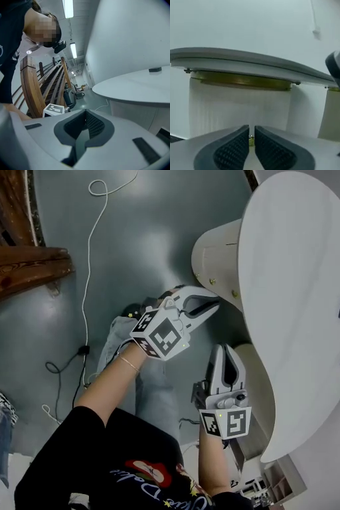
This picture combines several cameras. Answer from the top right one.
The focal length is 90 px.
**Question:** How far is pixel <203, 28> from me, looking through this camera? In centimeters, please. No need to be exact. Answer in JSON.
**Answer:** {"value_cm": 72}

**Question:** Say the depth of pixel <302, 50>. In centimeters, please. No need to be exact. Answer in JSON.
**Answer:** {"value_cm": 84}

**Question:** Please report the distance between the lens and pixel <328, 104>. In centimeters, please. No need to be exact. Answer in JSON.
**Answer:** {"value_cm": 56}

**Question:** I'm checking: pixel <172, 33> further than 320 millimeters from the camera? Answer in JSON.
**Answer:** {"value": true}

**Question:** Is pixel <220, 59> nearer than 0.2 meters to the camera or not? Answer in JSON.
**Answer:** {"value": true}

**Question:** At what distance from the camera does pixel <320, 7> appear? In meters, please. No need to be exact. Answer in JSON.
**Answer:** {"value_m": 0.85}

